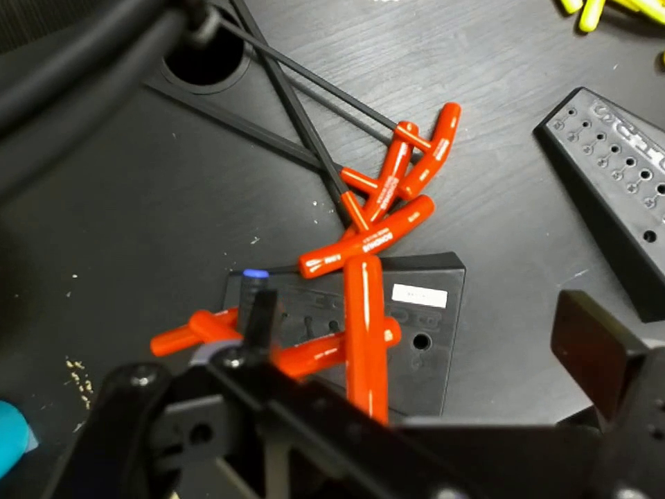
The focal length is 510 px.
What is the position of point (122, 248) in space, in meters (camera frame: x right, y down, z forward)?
(-0.184, -0.001, 0.439)

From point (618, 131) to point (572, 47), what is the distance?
0.290 feet

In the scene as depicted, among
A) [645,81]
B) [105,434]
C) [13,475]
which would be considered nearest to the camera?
[105,434]

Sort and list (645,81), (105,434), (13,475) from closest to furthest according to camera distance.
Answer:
(105,434)
(13,475)
(645,81)

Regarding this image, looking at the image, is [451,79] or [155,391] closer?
[155,391]

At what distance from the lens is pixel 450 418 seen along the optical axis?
1.492ft

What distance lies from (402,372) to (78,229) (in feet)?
0.998

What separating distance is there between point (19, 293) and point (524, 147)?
46.4cm

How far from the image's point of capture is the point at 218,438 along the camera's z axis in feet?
0.378

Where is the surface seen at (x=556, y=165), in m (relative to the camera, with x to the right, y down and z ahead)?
(0.201, -0.075, 0.463)

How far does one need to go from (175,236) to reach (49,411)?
0.185 meters

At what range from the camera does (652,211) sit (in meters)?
0.435

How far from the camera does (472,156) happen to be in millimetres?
460

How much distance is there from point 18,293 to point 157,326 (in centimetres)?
12.3

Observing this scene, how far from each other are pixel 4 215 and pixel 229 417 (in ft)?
1.377

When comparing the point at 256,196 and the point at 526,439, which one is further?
the point at 256,196

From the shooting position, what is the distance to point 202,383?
112 mm

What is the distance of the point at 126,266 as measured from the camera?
1.439 ft

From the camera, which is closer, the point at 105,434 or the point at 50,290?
the point at 105,434

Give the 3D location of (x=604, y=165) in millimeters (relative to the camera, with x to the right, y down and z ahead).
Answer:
(233, -72, 443)

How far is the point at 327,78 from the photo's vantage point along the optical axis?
45.3cm

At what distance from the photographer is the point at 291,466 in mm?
98

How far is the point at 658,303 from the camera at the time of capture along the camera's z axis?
1.456 feet
